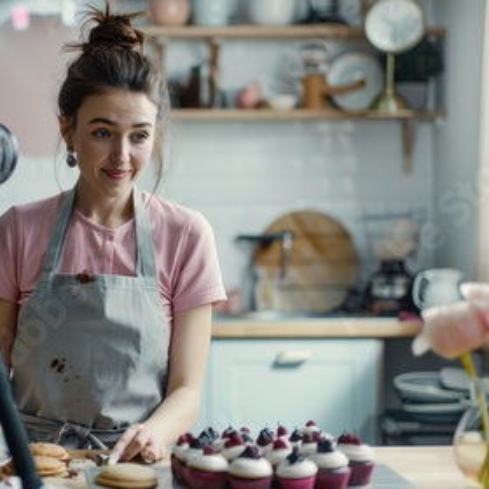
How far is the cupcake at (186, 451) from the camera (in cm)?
166.6
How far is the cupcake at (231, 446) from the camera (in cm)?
166.0
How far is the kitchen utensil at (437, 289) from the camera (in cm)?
402.0
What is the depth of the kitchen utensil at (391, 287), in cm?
414.8
